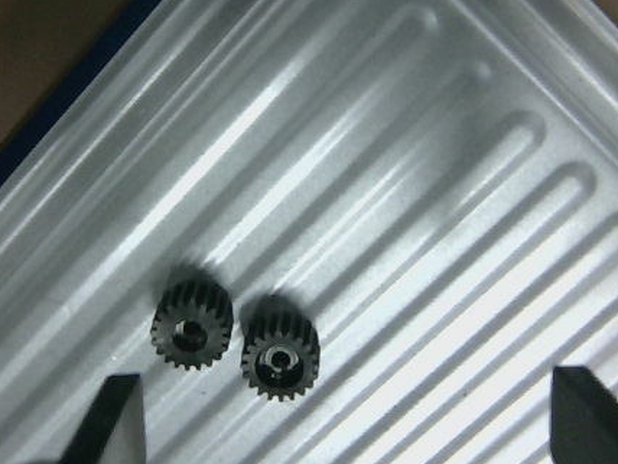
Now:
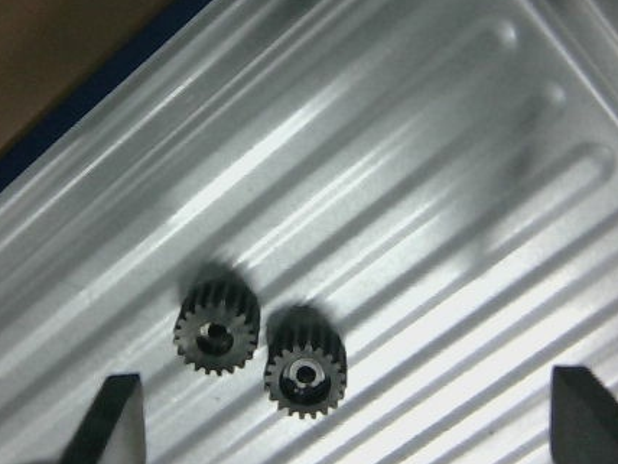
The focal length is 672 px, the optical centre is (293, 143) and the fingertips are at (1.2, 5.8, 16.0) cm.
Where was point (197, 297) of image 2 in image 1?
[168, 298]
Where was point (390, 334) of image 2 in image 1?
[358, 312]
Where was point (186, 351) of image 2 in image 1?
[165, 351]
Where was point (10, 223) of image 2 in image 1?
out of view
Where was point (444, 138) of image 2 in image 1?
[382, 123]
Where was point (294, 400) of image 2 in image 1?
[272, 385]
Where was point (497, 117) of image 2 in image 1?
[430, 98]
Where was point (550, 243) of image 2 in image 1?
[495, 210]
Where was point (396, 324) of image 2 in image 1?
[363, 302]
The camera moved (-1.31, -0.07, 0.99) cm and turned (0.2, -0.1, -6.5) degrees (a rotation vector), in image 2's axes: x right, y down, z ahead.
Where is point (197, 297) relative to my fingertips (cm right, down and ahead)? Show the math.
In image 1: (168, 298)
Lens distortion: small
With the camera's turn undone = (168, 298) rotated by (-0.2, 0.1, 6.5) degrees = (152, 285)
Disparity in x = 152 − 197 = -45 px
Pixels from centre = 152 − 293 = -141 px
Depth = (focal length × move right − pixels from centre × move ahead) ÷ disparity = (672 × (-1.31) − (-141) × 0.99) ÷ (-45) = (-880.32 − (-139.59)) ÷ (-45) = -740.73 ÷ (-45) = 16.5 cm
Right of the camera = (x − centre x) × depth ÷ focal length = (197 − 293) × 16.5 ÷ 672 = -2.4 cm
Down from the camera = (y − centre y) × depth ÷ focal length = (297 − 143) × 16.5 ÷ 672 = 3.8 cm
Offset = (right, down, depth) − fingertips = (-2.4, 3.8, 16.5) − (1.2, 5.8, 16.0) = (-3.6, -2.0, 0.5) cm
Between the fingers? no
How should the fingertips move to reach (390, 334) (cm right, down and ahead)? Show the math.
In image 1: (358, 312)
Lens distortion: small
With the camera's turn undone = (358, 312) rotated by (-0.2, 0.1, 6.5) degrees = (340, 321)
Disparity in x = 340 − 390 = -50 px
Pixels from centre = 340 − 293 = 47 px
Depth = (focal length × move right − pixels from centre × move ahead) ÷ disparity = (672 × (-1.31) − 47 × 0.99) ÷ (-50) = (-880.32 − 46.53) ÷ (-50) = -926.85 ÷ (-50) = 18.5 cm
Right of the camera = (x − centre x) × depth ÷ focal length = (390 − 293) × 18.5 ÷ 672 = 2.7 cm
Down from the camera = (y − centre y) × depth ÷ focal length = (334 − 143) × 18.5 ÷ 672 = 5.3 cm
Offset = (right, down, depth) − fingertips = (2.7, 5.3, 18.5) − (1.2, 5.8, 16.0) = (1.5, -0.5, 2.5) cm
Between the fingers? no
